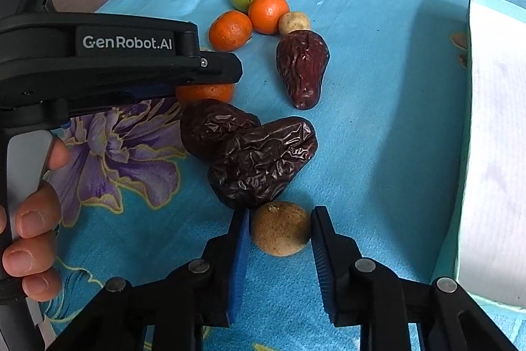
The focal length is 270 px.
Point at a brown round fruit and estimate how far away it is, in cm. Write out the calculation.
Location: (279, 225)
Edges: (280, 200), (280, 256)
Apparent size = 256 - 200 = 56 px
True size ≈ 2.4 cm
Distance = focal length · true size / apparent size = 270 · 2.4 / 56 = 11.6 cm
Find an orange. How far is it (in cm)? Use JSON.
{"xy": [267, 7], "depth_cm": 20.0}
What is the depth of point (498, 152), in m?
0.119
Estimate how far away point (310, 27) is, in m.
0.201
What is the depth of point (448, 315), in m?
0.051
